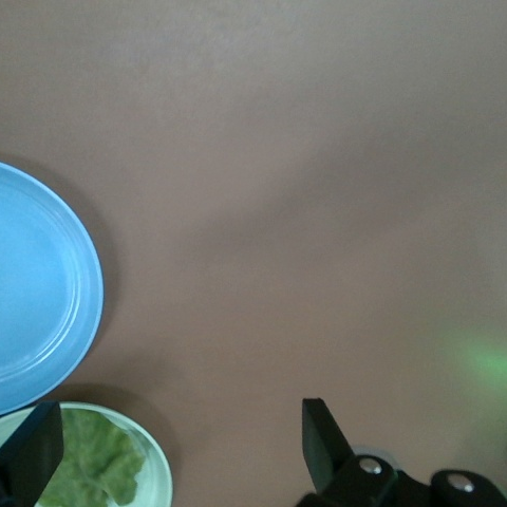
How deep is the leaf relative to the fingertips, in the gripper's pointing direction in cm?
16.3 cm

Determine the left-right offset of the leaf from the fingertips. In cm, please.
left: 8.0 cm

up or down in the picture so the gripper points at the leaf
down

